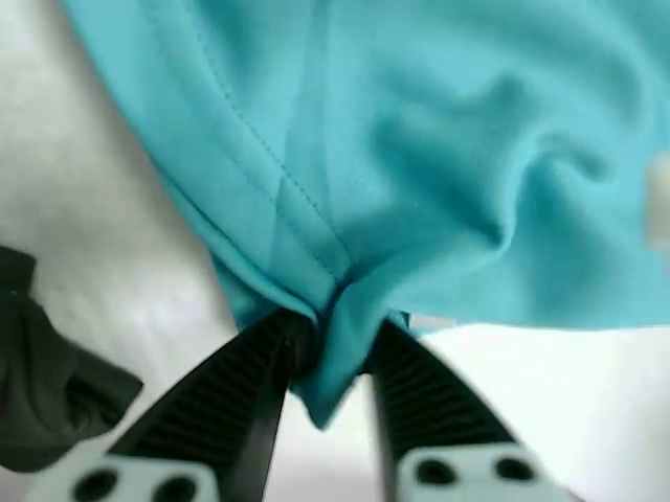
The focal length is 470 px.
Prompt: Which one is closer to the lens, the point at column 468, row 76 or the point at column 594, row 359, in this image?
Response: the point at column 468, row 76

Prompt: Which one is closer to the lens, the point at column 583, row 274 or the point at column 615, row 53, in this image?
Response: the point at column 615, row 53

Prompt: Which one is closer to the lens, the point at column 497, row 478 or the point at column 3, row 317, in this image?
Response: the point at column 497, row 478

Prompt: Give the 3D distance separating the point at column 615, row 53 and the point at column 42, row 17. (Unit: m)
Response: 0.136 m

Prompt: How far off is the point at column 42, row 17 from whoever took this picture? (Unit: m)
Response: 0.110 m

